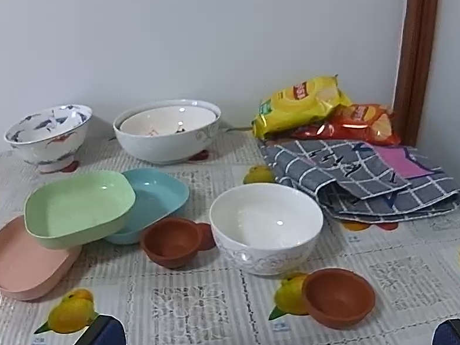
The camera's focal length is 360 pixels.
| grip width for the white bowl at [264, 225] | 11.7 cm. |
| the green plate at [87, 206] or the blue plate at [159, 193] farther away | The blue plate. |
